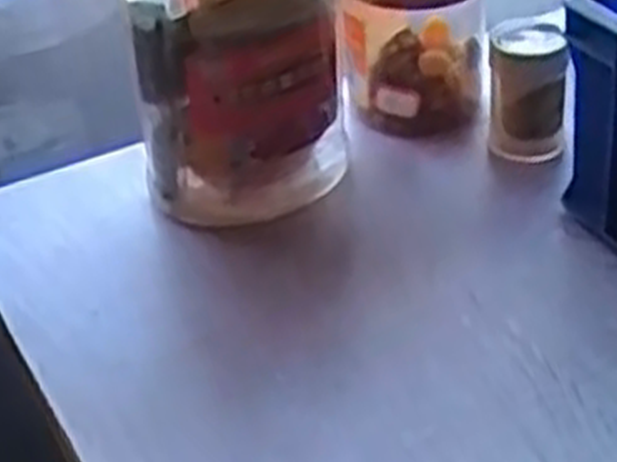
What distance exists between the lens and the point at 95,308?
23.31 inches

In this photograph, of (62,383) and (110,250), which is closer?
(62,383)

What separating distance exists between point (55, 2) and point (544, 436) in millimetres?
746

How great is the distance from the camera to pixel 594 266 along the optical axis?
57.8 centimetres

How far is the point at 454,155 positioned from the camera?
691mm

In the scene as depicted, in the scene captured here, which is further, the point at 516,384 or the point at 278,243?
the point at 278,243

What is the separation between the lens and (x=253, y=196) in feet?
2.058

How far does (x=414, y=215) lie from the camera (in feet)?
2.131

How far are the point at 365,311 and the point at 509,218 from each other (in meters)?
0.117

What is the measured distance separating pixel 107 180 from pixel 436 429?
0.838ft

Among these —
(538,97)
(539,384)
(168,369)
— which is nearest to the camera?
(539,384)

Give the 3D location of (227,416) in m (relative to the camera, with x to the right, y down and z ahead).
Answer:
(-0.037, 0.085, 0.534)

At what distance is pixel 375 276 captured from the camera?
597 mm

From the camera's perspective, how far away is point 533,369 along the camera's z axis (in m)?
0.518

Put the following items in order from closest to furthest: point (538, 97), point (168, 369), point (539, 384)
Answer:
point (539, 384), point (168, 369), point (538, 97)

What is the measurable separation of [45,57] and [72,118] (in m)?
0.092

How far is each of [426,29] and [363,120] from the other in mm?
81

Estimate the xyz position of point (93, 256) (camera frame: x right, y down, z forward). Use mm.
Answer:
(-113, 13, 618)

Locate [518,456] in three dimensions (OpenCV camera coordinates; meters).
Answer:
(0.088, 0.095, 0.479)

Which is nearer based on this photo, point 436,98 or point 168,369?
point 168,369

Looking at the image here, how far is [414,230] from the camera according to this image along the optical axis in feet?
2.086

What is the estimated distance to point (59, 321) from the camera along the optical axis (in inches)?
22.95
